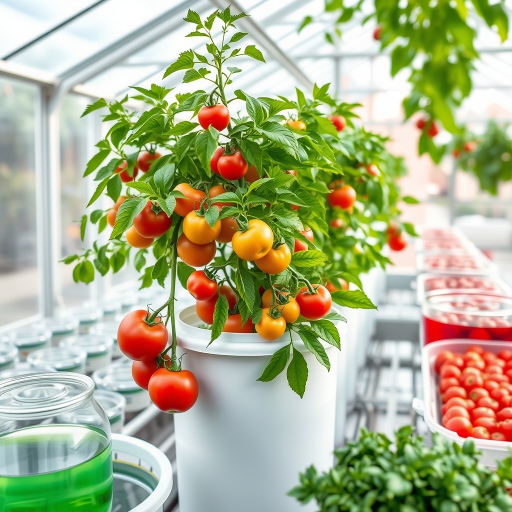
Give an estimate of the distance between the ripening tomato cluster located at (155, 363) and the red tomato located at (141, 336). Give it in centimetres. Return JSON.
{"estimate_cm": 6.8}
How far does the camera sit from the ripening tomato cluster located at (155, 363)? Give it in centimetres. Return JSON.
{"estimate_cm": 119.2}
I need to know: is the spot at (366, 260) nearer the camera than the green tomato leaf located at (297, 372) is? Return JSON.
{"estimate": false}
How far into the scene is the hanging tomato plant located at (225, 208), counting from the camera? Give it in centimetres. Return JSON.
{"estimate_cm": 113.3}
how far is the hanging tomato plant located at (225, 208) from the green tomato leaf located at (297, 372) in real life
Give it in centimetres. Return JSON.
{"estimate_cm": 24.3}
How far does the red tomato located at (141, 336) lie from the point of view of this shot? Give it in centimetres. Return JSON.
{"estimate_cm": 114.1}
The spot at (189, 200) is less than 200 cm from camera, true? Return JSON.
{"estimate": true}
